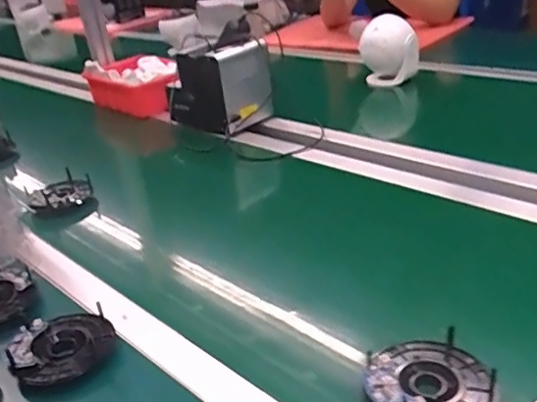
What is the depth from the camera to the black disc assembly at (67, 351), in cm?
55.1
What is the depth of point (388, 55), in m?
1.204
